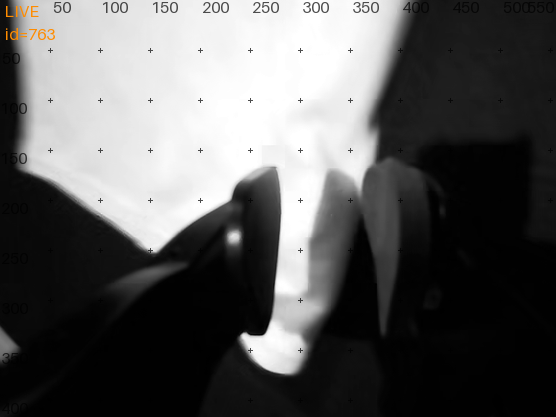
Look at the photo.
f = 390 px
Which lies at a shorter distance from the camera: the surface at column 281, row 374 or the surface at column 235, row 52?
surface at column 235, row 52

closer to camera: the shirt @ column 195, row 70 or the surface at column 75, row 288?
shirt @ column 195, row 70

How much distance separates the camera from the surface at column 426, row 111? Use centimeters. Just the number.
14.5

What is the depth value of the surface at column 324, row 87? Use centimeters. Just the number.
17.0

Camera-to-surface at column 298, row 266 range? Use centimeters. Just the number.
20.2

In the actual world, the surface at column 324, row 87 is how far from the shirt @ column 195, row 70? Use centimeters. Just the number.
8.2

